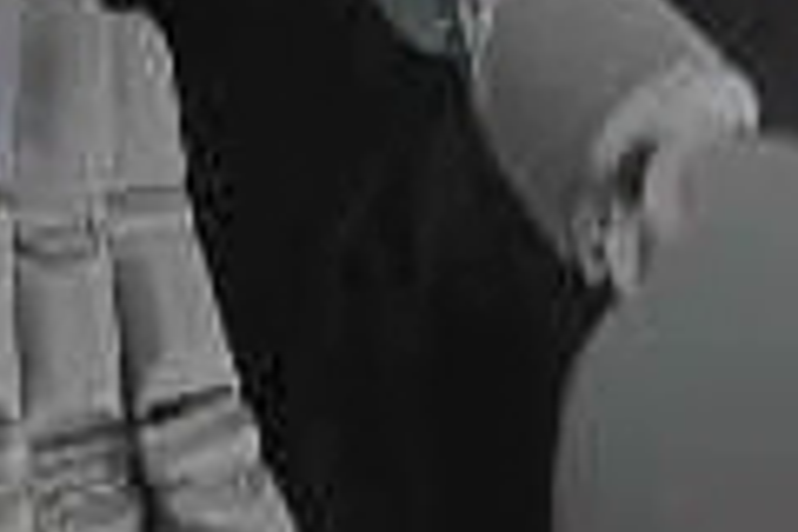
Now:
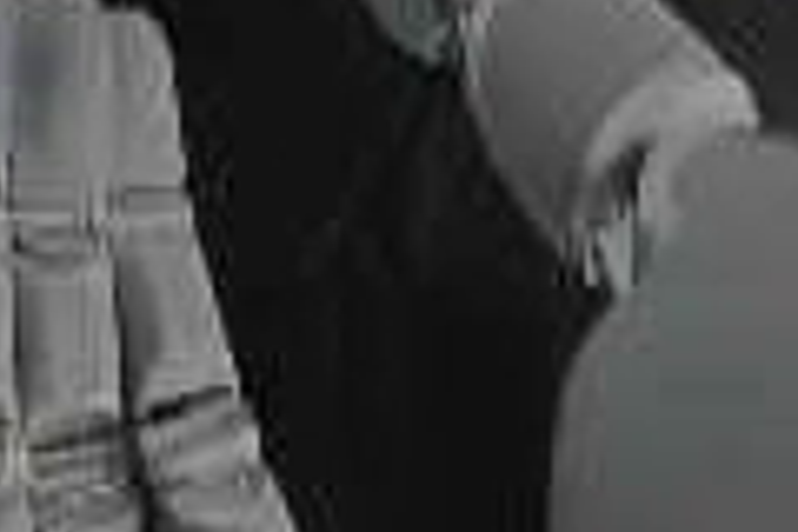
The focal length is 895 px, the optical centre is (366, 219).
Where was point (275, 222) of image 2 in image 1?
[283, 224]
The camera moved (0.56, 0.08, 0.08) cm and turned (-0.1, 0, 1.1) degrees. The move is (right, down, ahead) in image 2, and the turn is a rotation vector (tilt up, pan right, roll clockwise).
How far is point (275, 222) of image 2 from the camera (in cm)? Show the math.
Same point in image 1: (283, 224)
Lens distortion: small
With the camera's turn undone = (283, 224) rotated by (0.1, 0, -1.1) degrees = (283, 224)
Shift in x = 283 - 275 = 8 px, too small to triangulate
Estimated depth ≈ 77.5 cm
